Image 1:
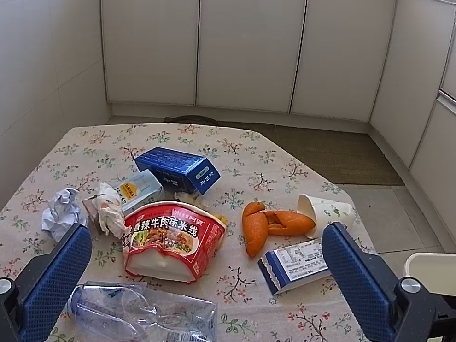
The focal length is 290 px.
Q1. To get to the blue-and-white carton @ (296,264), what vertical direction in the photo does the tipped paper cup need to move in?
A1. Down

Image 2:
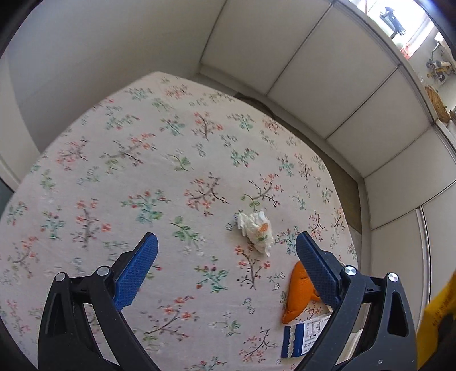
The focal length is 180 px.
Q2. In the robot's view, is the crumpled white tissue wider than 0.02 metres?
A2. Yes

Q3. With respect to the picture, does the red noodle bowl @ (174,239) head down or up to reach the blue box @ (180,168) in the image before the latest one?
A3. Up

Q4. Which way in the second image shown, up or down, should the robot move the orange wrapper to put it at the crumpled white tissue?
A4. Up

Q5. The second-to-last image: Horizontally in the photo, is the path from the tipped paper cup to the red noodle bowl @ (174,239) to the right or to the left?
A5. Left

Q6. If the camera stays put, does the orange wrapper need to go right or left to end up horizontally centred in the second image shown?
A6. Left

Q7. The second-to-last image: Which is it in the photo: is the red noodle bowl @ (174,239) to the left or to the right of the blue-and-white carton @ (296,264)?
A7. Left

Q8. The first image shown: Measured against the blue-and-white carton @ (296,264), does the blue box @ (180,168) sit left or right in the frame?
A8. Left

